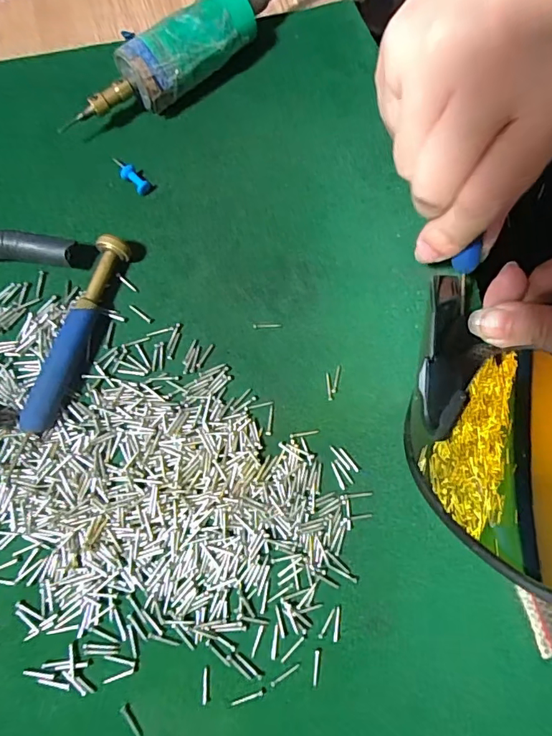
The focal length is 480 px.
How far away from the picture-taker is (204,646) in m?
0.179

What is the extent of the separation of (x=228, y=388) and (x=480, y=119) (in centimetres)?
13.1

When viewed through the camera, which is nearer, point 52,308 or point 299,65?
point 52,308

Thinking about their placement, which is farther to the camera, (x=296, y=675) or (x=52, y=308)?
(x=52, y=308)

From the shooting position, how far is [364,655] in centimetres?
18.3

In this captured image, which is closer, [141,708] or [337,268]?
[141,708]

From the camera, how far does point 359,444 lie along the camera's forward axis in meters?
0.201

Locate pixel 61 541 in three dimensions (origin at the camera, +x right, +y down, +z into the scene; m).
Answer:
(-0.082, 0.067, 0.184)

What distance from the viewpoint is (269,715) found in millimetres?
176

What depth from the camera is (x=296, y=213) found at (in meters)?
0.225

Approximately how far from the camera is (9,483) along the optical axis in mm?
188

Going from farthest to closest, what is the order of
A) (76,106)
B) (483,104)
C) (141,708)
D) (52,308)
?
(76,106)
(52,308)
(141,708)
(483,104)

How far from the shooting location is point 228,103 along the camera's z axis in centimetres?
23.6

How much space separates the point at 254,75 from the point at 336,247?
101 millimetres

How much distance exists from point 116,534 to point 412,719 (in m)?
0.132

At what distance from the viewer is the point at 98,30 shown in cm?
25.0

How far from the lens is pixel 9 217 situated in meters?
0.218

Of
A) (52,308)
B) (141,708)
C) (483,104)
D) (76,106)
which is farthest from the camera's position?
(76,106)

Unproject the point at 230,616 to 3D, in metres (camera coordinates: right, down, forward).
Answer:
(-0.017, 0.094, 0.181)

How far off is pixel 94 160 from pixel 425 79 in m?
0.155

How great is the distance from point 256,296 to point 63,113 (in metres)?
0.135

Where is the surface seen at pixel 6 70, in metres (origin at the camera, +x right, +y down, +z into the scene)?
(-0.135, -0.149, 0.240)

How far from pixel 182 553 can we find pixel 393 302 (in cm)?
13.8
